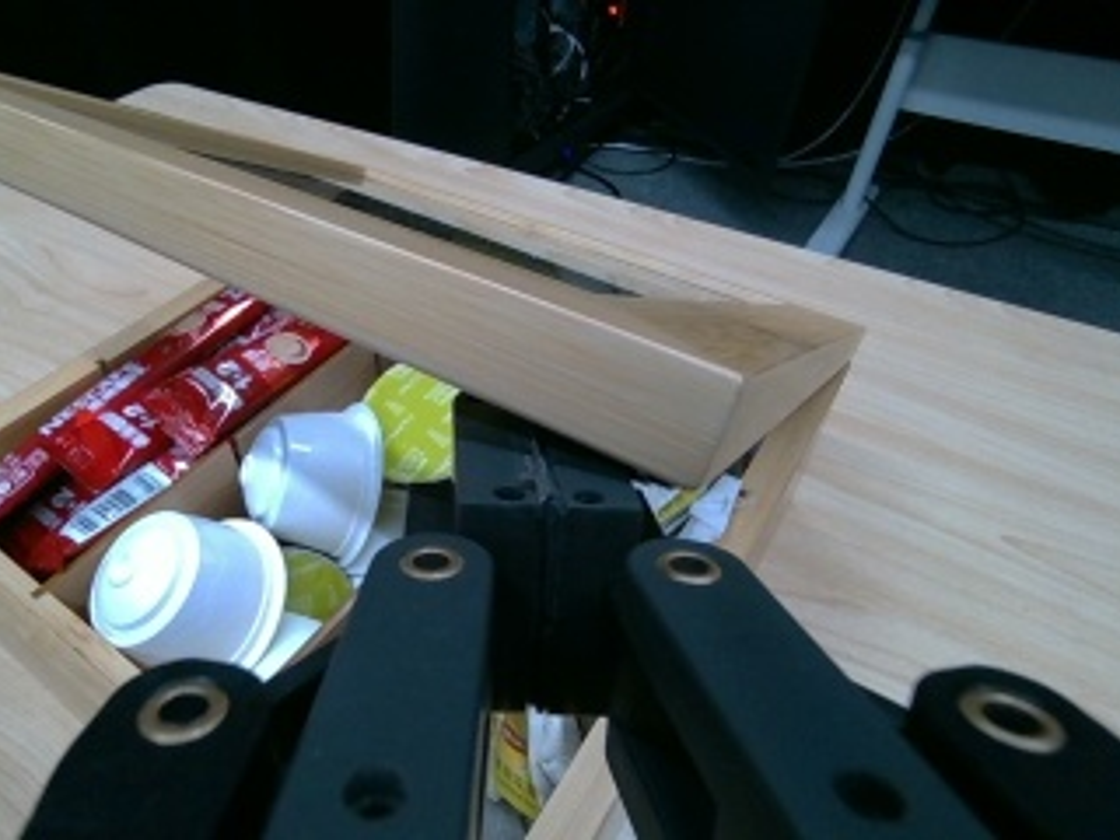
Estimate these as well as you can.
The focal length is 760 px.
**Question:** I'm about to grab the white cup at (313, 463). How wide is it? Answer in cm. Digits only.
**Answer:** 4.2

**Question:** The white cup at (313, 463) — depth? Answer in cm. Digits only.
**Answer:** 22.5

